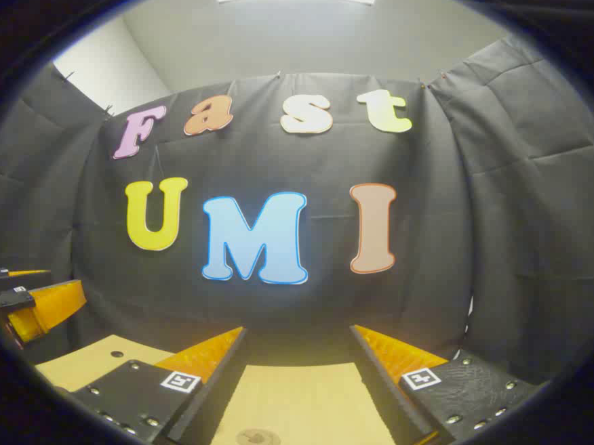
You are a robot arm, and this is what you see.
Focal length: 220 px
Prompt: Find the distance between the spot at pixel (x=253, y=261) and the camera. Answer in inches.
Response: 24.1

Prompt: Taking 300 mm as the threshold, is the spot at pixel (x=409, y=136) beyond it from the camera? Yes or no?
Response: Yes

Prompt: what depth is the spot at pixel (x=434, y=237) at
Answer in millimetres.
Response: 579

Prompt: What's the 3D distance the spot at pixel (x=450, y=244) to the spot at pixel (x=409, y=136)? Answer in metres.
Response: 0.423

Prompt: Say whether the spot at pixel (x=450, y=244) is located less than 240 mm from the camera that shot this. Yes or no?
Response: No

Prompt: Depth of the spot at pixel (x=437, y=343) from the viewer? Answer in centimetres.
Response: 51.2

